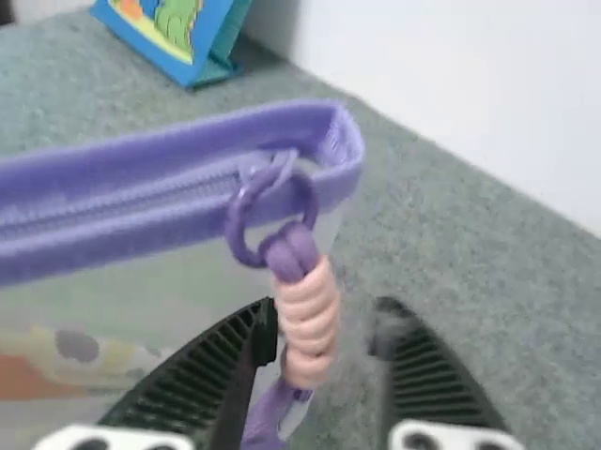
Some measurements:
[request] Need depth of the point at (243,329) from the camera. [m] Roughly is fine.
[reply] 0.11
[request] Work out how far the point at (375,92) is from the camera's viewpoint. [m] Roughly is fine.
[reply] 0.49
[request] From the camera, how far is the point at (467,120) in m? Roughly is fine.
[reply] 0.44
[request] Need the closer of the point at (139,129) and the point at (460,372) to the camera.
[reply] point at (460,372)
[request] Give me the direct distance from the point at (460,372) to the point at (525,423). [m] Roughly is fine.
[reply] 0.25
[request] Need depth of the point at (245,329) from the camera. [m] Roughly is fine.
[reply] 0.11
